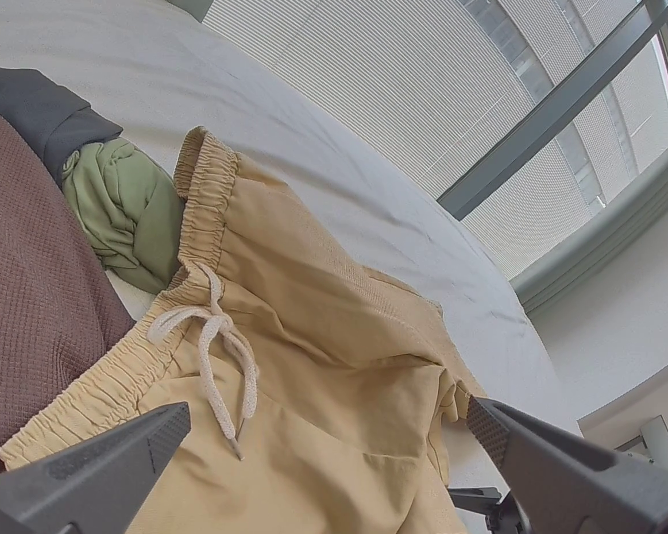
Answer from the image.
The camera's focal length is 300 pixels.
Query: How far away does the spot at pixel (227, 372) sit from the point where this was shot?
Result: Somewhere near 18.0 centimetres.
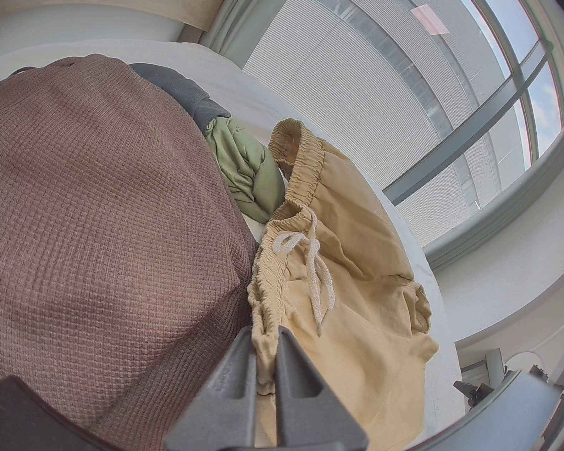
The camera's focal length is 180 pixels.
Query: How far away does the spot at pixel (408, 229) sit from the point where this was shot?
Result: Somewhere near 116.7 centimetres.
